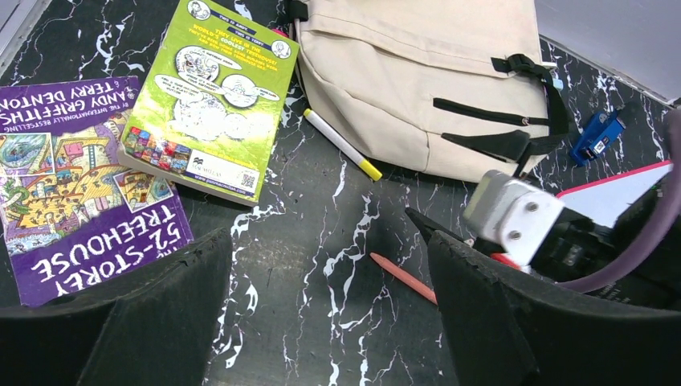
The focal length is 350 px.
Should someone push the green book rightward, as the camera sees it, to bring it within the gripper's reach?
A. no B. yes

B

When the green book is dragged toward the photo's centre, which side of it trails, right or left?
A. right B. left

B

